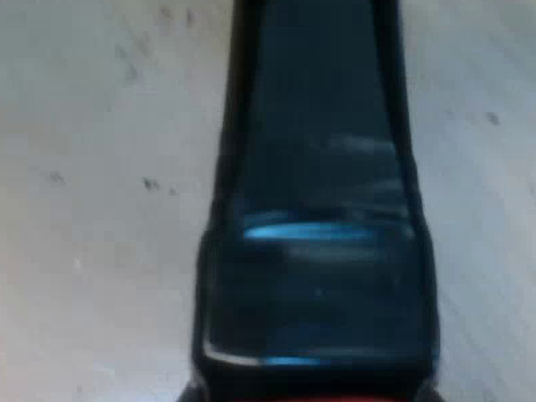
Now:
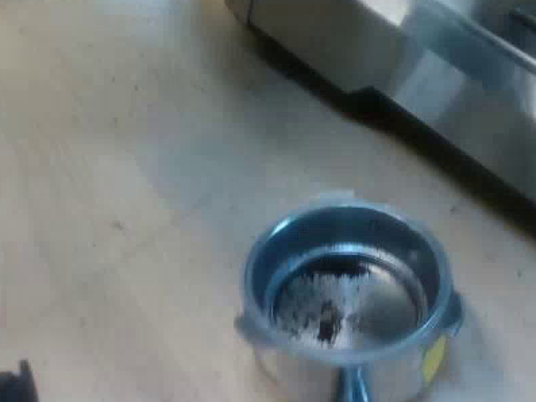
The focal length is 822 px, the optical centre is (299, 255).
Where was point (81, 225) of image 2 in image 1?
out of view
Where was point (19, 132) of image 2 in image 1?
out of view
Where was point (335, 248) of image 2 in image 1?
out of view
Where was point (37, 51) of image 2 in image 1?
out of view
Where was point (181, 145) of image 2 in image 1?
out of view
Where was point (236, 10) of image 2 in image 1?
out of view
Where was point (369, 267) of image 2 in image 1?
out of view
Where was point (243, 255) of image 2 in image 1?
out of view
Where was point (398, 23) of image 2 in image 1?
out of view
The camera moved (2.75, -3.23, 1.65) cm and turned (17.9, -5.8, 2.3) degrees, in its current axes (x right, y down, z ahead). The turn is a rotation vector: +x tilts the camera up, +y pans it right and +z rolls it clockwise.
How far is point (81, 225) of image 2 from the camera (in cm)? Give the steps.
Same point in image 1: out of view, so can't triangulate
Depth by eye ~ 29.2 cm
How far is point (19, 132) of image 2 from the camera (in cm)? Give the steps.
Same point in image 1: out of view, so can't triangulate
Depth by eye ~ 31.9 cm
